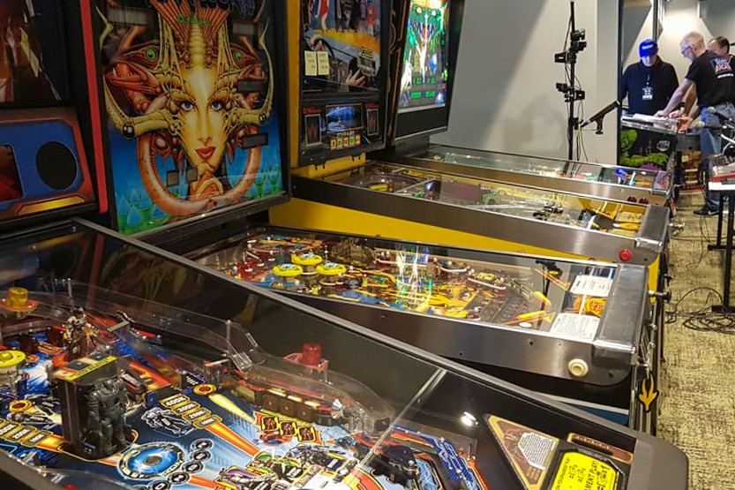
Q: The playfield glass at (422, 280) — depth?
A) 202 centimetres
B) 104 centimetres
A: A
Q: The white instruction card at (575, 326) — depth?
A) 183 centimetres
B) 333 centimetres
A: A
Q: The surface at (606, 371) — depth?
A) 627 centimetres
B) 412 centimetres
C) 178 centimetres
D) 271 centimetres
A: C
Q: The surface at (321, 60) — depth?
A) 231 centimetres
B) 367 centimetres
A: A
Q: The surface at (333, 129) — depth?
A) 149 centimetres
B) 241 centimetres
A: B
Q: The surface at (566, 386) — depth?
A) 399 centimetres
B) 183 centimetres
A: B
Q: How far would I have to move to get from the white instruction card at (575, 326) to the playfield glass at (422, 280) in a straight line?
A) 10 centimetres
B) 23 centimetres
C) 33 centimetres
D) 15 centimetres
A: C
